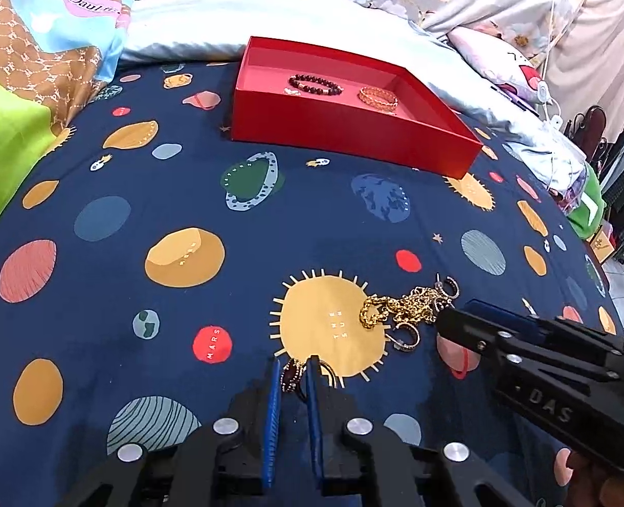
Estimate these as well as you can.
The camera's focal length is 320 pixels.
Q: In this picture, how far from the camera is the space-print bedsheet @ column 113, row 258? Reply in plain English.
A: 15.5cm or so.
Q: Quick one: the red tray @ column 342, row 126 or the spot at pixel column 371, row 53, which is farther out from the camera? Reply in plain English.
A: The spot at pixel column 371, row 53, I'd say.
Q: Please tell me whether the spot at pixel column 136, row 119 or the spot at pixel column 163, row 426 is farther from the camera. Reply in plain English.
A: I think the spot at pixel column 136, row 119.
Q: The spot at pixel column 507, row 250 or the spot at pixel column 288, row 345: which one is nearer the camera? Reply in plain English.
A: The nearer one is the spot at pixel column 288, row 345.
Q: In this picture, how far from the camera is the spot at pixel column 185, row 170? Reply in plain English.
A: I'd estimate 21.6cm.
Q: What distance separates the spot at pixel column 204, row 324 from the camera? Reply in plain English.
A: Maybe 14.6cm.
